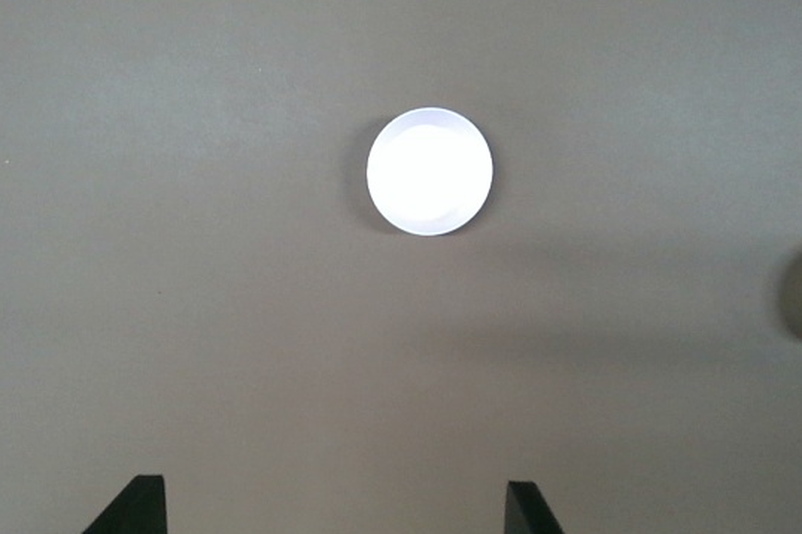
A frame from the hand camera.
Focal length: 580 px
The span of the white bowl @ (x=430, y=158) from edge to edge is 121 mm.
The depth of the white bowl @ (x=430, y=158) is 581 mm.
